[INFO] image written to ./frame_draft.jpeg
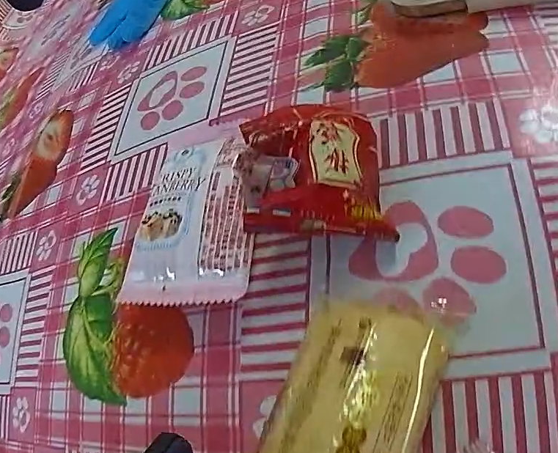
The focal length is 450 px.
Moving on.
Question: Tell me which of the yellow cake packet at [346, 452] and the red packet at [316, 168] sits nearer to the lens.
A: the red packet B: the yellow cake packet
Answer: B: the yellow cake packet

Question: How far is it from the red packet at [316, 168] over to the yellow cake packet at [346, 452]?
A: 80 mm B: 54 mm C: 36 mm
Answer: A: 80 mm

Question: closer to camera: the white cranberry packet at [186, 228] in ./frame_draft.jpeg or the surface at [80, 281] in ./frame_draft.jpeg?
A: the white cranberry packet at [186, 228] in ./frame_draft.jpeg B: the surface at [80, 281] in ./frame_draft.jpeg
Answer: A: the white cranberry packet at [186, 228] in ./frame_draft.jpeg

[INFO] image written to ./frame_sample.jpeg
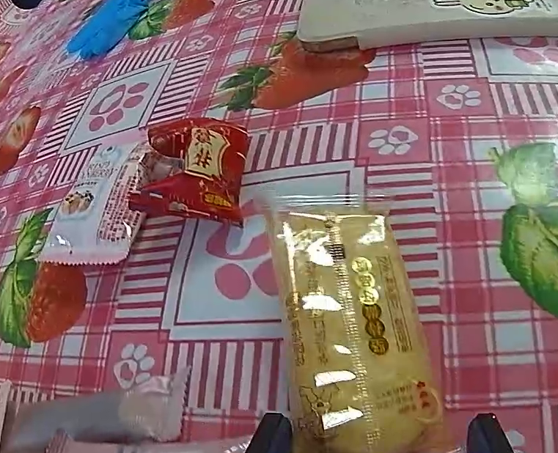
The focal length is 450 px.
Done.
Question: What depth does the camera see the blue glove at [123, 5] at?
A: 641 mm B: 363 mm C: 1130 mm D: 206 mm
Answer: B: 363 mm

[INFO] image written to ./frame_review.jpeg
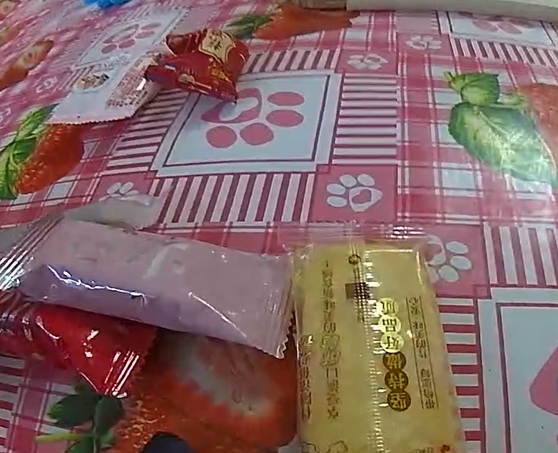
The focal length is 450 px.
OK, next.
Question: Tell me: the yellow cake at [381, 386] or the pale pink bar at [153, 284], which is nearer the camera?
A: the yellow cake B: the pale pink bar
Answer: A: the yellow cake

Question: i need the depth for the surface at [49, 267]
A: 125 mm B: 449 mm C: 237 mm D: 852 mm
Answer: A: 125 mm

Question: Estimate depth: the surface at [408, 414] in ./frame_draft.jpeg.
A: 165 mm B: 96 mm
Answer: B: 96 mm

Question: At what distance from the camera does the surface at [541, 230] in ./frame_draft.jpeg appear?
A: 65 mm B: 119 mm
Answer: B: 119 mm

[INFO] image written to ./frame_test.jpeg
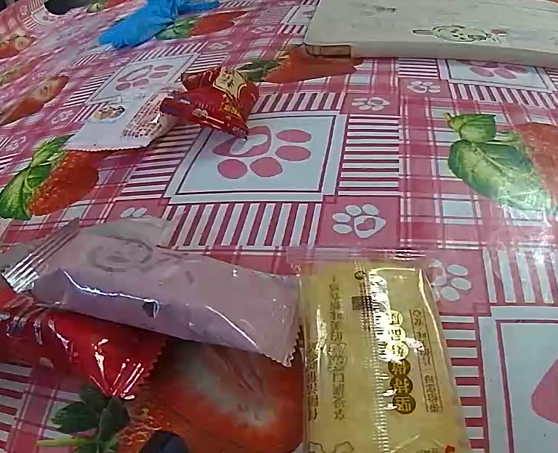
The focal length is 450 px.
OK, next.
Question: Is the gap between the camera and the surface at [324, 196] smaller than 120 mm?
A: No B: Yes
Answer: A: No

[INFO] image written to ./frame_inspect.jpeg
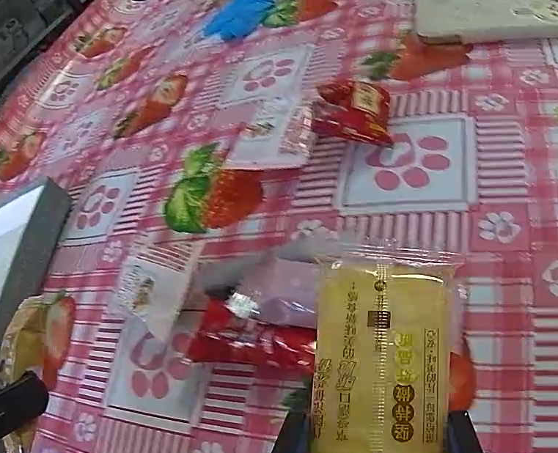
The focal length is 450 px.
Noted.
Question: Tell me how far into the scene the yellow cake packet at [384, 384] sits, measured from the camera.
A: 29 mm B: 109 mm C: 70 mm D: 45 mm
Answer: B: 109 mm

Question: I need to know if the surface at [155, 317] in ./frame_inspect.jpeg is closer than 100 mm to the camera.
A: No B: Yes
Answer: A: No

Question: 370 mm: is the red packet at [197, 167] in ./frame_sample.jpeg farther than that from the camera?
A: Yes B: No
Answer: B: No

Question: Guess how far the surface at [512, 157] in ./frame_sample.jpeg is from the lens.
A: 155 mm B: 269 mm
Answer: A: 155 mm

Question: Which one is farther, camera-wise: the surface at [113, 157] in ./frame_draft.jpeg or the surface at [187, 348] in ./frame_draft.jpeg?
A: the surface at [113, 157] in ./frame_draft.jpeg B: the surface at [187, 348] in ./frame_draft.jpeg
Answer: A: the surface at [113, 157] in ./frame_draft.jpeg

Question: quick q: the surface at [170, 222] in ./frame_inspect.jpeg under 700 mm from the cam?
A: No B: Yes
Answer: B: Yes

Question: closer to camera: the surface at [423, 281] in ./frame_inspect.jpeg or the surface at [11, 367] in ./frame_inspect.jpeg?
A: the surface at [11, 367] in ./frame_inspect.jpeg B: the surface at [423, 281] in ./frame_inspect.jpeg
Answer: B: the surface at [423, 281] in ./frame_inspect.jpeg

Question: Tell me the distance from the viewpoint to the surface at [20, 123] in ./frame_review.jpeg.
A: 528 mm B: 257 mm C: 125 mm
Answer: B: 257 mm

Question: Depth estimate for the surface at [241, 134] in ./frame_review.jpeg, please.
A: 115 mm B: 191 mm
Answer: B: 191 mm

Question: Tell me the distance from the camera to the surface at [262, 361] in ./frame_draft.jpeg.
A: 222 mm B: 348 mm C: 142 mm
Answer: C: 142 mm

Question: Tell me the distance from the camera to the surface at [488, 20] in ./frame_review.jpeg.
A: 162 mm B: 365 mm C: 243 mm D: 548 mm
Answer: C: 243 mm

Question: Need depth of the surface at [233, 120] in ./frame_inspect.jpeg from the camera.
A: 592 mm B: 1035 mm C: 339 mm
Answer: C: 339 mm

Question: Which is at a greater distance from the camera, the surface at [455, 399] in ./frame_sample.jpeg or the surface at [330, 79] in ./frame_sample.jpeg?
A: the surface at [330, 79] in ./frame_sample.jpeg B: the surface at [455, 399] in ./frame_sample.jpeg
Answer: A: the surface at [330, 79] in ./frame_sample.jpeg

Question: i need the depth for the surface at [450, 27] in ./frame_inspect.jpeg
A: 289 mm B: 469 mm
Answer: A: 289 mm

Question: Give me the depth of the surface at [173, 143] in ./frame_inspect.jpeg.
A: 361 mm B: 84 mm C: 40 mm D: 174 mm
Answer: A: 361 mm

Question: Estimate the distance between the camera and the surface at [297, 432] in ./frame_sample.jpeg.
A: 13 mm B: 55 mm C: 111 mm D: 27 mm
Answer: C: 111 mm

